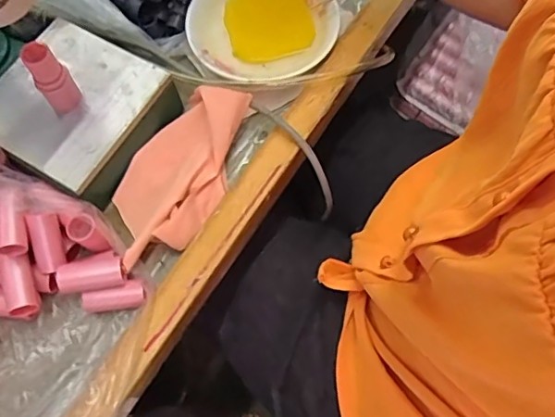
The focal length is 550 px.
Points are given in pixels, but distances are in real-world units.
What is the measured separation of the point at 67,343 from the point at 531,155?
1.120 feet

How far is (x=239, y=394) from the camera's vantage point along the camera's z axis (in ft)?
3.357

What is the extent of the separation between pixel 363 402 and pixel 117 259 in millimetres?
208

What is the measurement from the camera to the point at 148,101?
1.424 ft

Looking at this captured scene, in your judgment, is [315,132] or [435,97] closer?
[315,132]

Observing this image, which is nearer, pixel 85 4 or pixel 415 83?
pixel 85 4

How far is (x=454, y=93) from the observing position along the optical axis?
76.7cm

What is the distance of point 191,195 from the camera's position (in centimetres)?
43.7

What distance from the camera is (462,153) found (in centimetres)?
39.3

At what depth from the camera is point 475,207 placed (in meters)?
0.272

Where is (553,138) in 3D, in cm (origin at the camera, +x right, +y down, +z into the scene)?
(12.0, -3.0, 23.8)

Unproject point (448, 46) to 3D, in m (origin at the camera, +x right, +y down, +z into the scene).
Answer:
(0.249, -0.235, 0.797)

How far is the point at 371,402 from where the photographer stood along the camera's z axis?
39.5cm

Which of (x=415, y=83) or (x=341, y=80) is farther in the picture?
(x=415, y=83)

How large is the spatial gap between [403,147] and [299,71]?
0.145 meters

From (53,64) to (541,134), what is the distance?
324 millimetres

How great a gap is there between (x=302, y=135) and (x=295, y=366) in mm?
192

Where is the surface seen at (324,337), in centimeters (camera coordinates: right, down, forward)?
(3.9, 10.8, 45.6)

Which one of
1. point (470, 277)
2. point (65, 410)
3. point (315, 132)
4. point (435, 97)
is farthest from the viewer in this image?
point (435, 97)

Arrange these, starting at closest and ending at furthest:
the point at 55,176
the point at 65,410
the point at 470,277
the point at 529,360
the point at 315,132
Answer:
the point at 529,360
the point at 470,277
the point at 65,410
the point at 55,176
the point at 315,132

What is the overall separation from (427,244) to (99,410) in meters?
0.239

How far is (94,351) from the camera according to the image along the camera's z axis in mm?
401

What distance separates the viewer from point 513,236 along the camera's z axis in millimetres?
227
